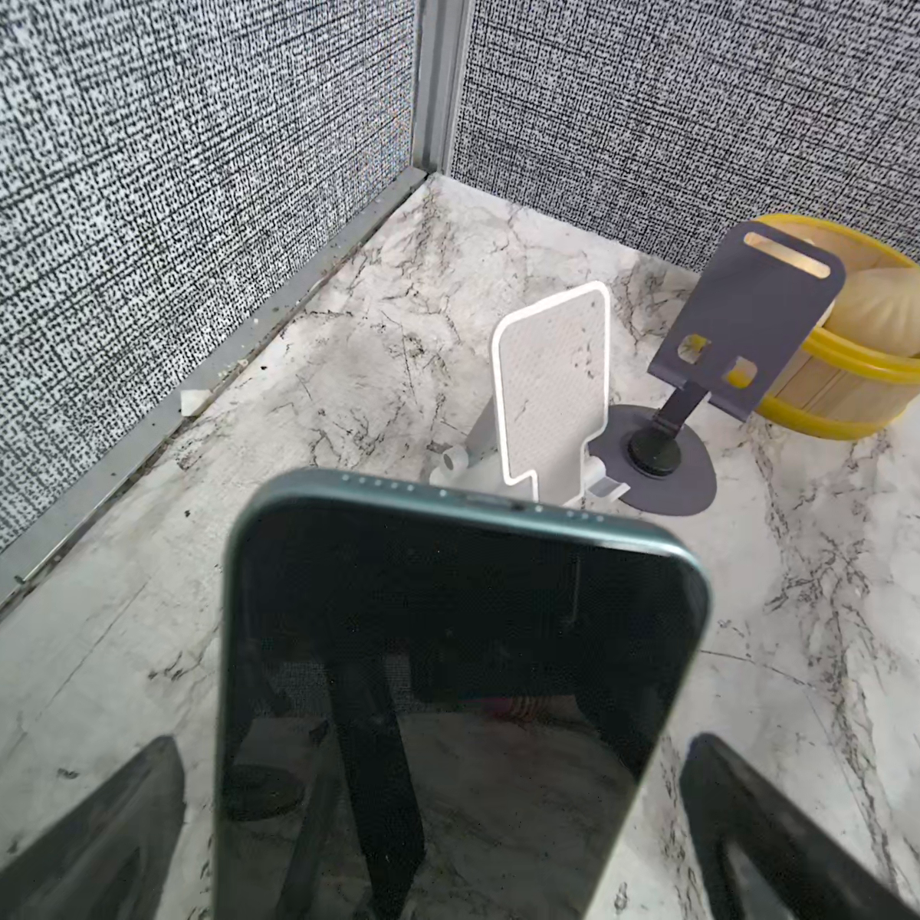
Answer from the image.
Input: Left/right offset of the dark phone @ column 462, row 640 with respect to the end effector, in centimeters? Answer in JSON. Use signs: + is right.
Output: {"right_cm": 0.5}
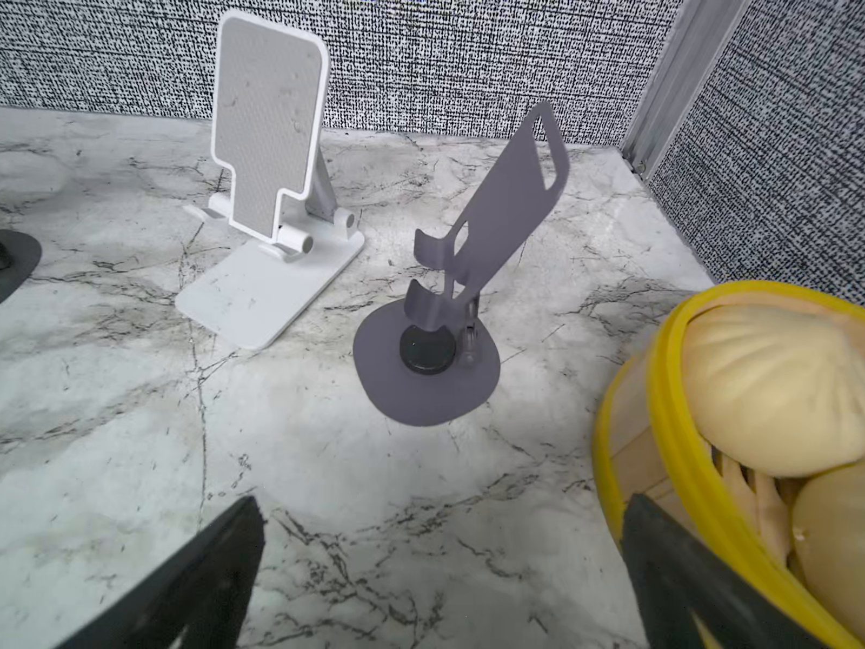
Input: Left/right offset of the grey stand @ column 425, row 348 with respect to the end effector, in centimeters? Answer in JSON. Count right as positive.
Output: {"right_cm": -0.7}
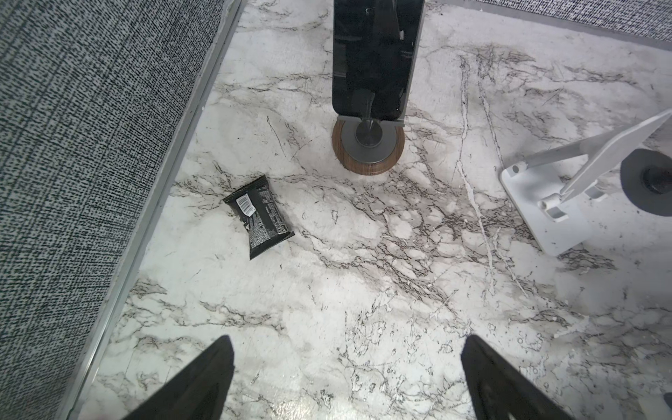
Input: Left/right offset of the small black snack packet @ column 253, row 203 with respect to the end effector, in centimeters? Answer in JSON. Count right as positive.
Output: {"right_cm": -10.2}
